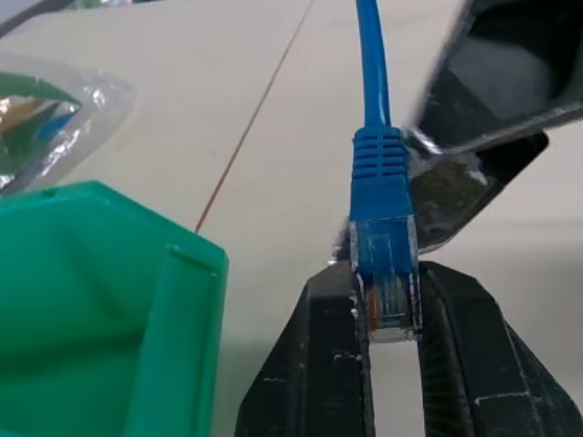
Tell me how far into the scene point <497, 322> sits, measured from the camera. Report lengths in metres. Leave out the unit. 0.072
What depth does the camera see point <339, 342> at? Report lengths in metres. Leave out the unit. 0.070
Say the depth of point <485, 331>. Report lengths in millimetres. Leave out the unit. 70
